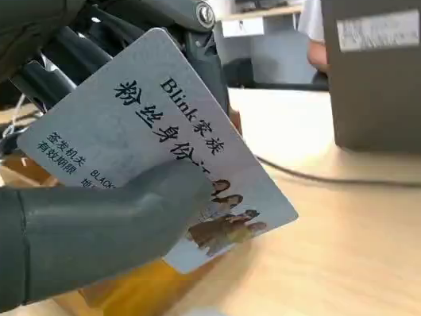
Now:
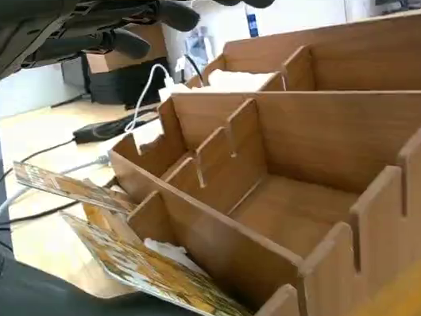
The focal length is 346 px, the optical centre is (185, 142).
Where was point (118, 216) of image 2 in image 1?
hidden
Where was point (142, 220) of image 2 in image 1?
hidden
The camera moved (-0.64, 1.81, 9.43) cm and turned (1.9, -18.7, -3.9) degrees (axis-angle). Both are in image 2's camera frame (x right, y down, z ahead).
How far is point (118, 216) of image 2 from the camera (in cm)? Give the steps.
In image 1: hidden, so can't triangulate
Depth ≈ 18.8 cm
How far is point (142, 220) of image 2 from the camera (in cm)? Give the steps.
In image 1: hidden, so can't triangulate
Depth ≈ 18.0 cm
